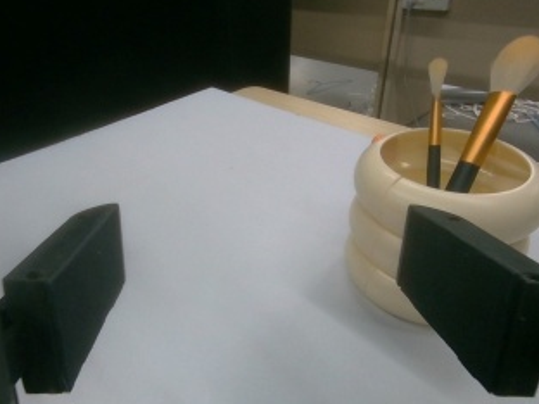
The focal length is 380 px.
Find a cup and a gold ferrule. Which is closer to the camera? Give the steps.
Cup: pixel (505, 206), depth ~ 18.6 cm
Gold ferrule: pixel (500, 101), depth ~ 22.0 cm
Compare the depths: 18.6 < 22.0
Answer: cup
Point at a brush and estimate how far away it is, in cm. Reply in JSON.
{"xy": [517, 64], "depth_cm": 21.6}
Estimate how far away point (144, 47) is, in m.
0.861
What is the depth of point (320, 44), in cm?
182.3
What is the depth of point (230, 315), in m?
0.264
